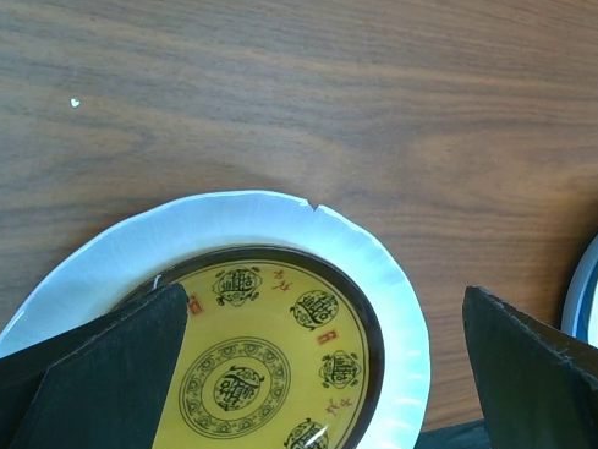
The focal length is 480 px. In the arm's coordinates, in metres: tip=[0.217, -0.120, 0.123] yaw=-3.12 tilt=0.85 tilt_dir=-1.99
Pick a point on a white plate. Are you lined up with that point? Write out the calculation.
White plate: pixel (186, 228)
Spot straight below the gripper: (258, 256)
Offset right in the image: about -0.031 m
Offset up in the image: about 0.014 m
Image right, in the arm's axes = (cos(yaw), sin(yaw)) = (cos(-3.12), sin(-3.12)) = (-1.000, -0.022)
Image up, in the arm's axes = (-sin(yaw), cos(yaw)) = (0.022, -1.000)
Move = offset right * image right + offset up * image up = -0.031 * (-1.000, -0.022) + 0.014 * (0.022, -1.000) = (0.031, -0.013) m
New position = tip + move = (0.217, -0.120) + (0.031, -0.013) = (0.248, -0.133) m
Distance to move = sqrt(0.031^2 + (-0.013)^2) = 0.034 m
Lined up (within 0.02 m)? 0.034 >= 0.02, so no
